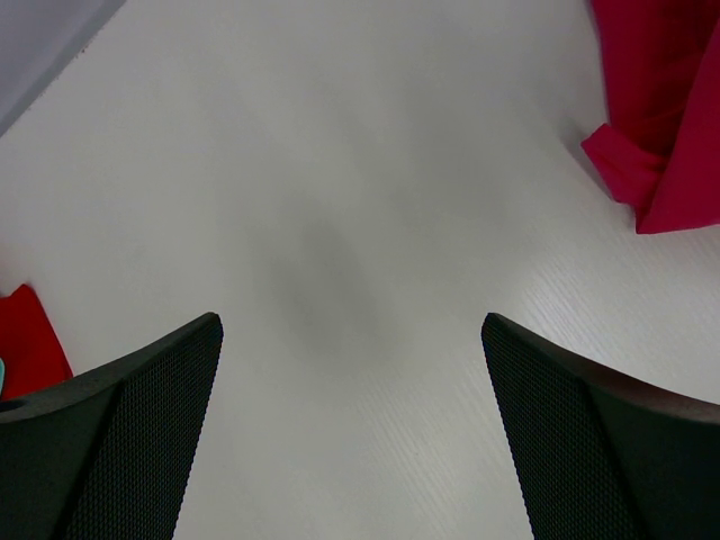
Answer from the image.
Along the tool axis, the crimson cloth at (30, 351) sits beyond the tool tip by 10.6 cm.
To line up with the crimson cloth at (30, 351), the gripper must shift left.
